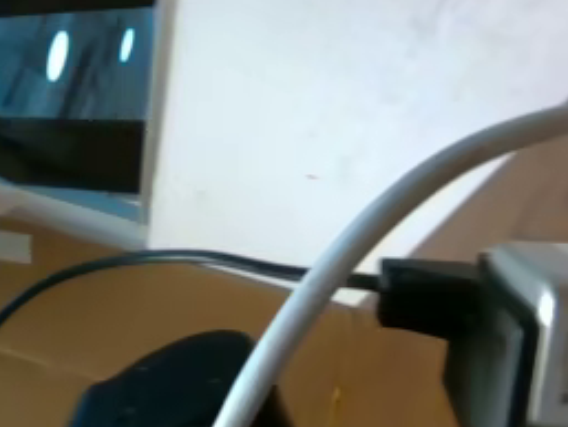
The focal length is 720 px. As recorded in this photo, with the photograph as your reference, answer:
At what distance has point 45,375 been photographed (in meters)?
1.035

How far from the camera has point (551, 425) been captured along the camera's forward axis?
0.659 ft

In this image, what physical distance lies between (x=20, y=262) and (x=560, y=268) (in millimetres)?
1033

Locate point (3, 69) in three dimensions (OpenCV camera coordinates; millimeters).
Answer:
(-366, -189, 897)

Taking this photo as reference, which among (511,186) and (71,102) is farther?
(71,102)

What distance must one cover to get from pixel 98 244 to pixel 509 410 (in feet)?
3.323

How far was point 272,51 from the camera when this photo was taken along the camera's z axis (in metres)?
0.695

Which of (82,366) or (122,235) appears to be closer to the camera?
(82,366)

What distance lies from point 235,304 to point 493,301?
966 millimetres

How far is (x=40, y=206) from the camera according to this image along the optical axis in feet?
3.791

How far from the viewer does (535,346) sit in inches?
7.71

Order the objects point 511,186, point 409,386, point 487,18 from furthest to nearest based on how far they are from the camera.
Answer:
point 409,386 → point 511,186 → point 487,18

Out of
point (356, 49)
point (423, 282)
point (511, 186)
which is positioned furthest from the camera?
point (511, 186)

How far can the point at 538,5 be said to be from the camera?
594 mm

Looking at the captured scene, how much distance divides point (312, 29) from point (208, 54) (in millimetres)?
114

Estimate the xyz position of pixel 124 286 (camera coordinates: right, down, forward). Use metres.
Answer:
(-0.257, 0.117, 1.127)

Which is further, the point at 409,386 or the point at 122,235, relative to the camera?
the point at 122,235

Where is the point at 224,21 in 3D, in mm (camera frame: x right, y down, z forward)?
(-57, -176, 671)

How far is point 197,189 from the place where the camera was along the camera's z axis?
3.147 feet

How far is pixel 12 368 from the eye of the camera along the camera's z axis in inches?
40.48

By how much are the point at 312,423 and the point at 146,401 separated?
93.7cm

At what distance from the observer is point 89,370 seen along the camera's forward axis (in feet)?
3.459

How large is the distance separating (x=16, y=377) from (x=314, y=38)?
2.248ft
